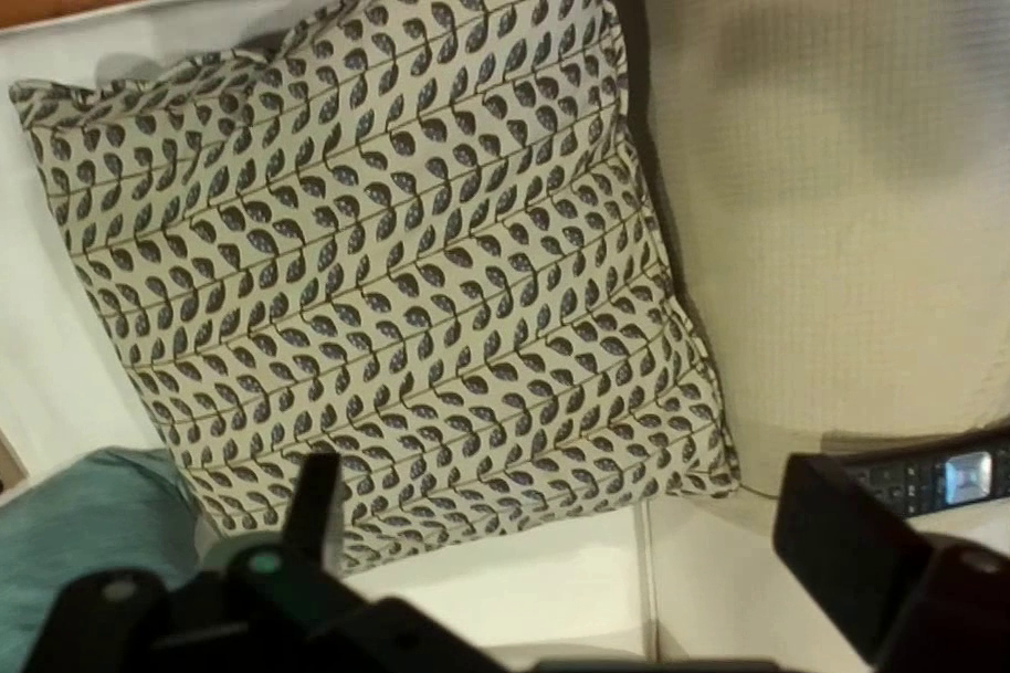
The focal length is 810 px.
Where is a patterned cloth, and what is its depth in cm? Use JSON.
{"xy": [350, 206], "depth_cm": 52.7}
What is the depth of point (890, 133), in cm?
51.2
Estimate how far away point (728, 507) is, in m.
0.67
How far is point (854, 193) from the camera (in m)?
0.53
